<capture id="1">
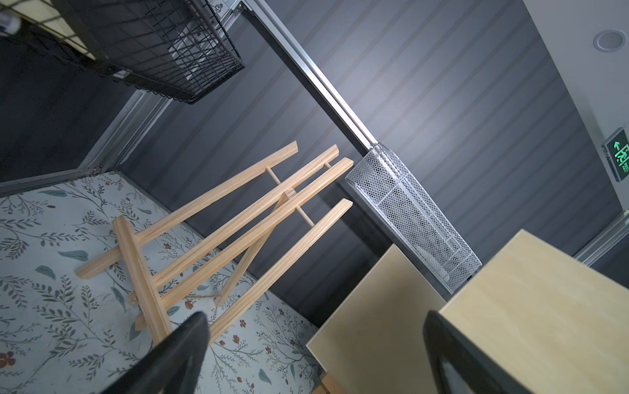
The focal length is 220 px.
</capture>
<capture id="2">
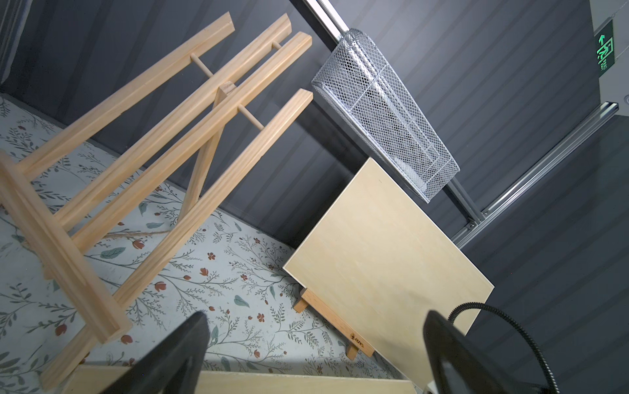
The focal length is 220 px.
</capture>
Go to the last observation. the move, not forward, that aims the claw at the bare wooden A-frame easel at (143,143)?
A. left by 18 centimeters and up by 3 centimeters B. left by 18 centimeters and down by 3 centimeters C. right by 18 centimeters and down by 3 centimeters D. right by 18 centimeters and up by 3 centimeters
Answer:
A
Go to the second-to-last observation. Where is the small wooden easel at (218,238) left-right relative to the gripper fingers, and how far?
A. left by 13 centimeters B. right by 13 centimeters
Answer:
A
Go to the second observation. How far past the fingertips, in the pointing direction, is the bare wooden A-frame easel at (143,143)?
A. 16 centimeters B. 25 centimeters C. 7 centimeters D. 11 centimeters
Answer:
A
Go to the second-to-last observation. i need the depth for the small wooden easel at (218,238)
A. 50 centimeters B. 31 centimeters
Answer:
B
